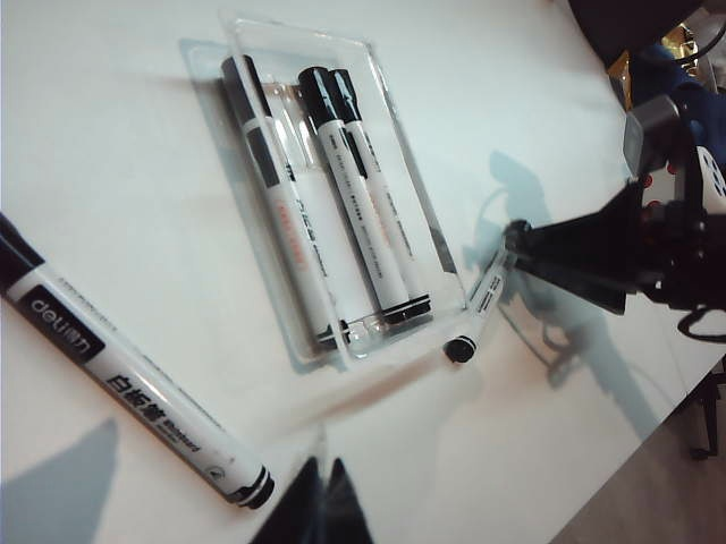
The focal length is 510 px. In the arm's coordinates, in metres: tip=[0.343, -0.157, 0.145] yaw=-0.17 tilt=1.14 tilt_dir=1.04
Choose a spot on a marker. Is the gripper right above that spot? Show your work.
Marker: pixel (43, 297)
Where the gripper would land: (133, 512)
Gap right in the image ≈ -0.047 m
Gap up in the image ≈ 0.057 m
Image right, in the arm's axes = (cos(yaw), sin(yaw)) = (cos(-0.17), sin(-0.17)) = (0.986, -0.169)
Image up, in the arm's axes = (-sin(yaw), cos(yaw)) = (0.169, 0.986)
Move = gap right · image right + gap up · image up = -0.047 · (0.986, -0.169) + 0.057 · (0.169, 0.986) = (-0.037, 0.064) m
New position = tip + move = (0.343, -0.157) + (-0.037, 0.064) = (0.306, -0.093) m
Distance to move = √((-0.037)² + 0.064²) = 0.074 m
Lined up (within 0.02 m)? 0.074 ≥ 0.02, so no
